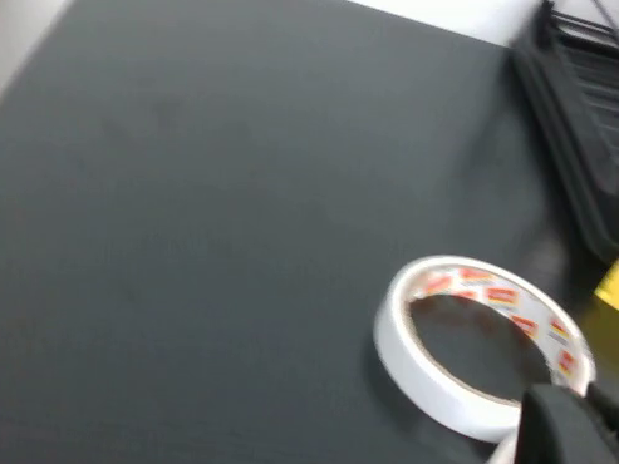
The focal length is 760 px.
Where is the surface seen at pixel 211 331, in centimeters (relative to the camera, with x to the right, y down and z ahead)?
(-4.1, 4.2, 31.6)

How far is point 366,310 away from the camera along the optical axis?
0.354 metres

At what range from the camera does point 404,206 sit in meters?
0.431

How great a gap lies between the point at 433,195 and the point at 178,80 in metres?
0.172

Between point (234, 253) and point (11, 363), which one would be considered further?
point (234, 253)

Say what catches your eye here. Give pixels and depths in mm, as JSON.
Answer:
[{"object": "rack", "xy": [608, 102], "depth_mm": 576}]

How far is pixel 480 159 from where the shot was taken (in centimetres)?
49.7

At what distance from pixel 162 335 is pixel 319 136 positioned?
7.84 inches

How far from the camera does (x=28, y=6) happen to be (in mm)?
617

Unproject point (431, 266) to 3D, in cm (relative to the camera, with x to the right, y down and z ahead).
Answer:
(5.8, 1.7, 36.6)

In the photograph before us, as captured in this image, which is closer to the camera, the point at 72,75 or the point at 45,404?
the point at 45,404

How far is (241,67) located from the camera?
1.671 ft

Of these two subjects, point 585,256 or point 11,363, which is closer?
point 11,363

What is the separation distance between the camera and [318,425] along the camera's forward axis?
294 mm

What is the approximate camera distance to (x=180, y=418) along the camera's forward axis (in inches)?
10.98

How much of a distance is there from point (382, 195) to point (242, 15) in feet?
0.715

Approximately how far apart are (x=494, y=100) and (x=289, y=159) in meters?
0.209

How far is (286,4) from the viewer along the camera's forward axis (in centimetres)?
61.0
